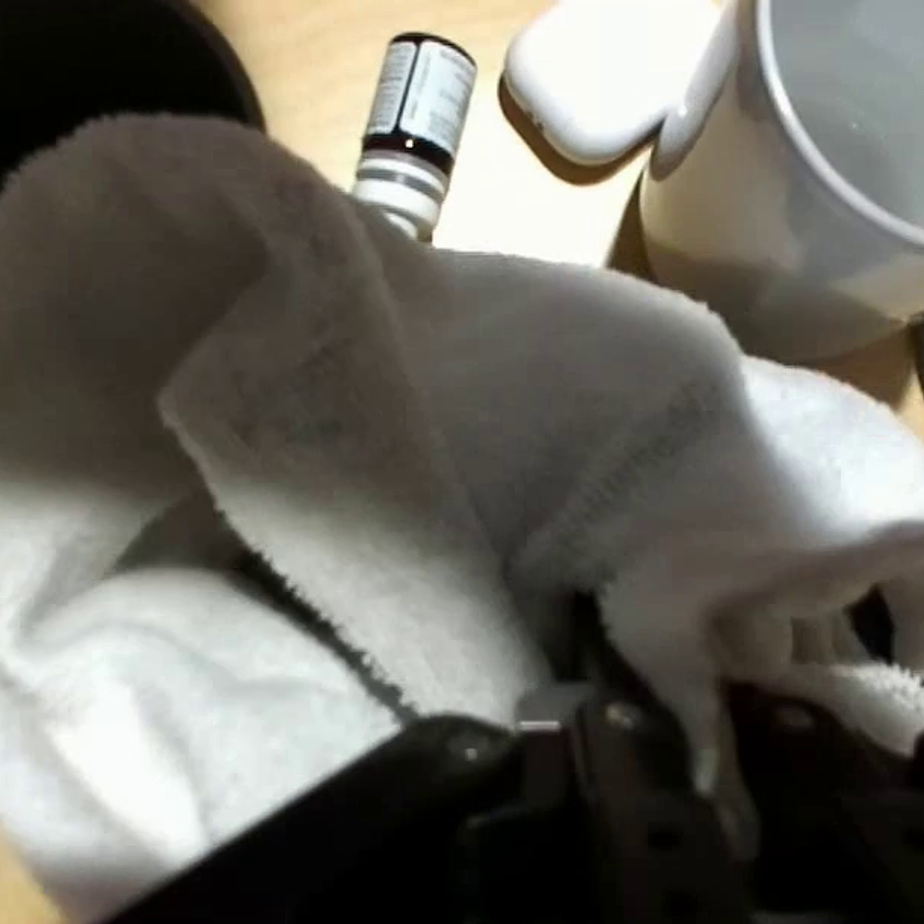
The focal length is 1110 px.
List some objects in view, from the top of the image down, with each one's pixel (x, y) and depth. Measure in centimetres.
- white plastic object: [597, 79]; 30.6 cm
- small medicine bottle: [415, 124]; 29.4 cm
- white plastic object: [409, 192]; 29.8 cm

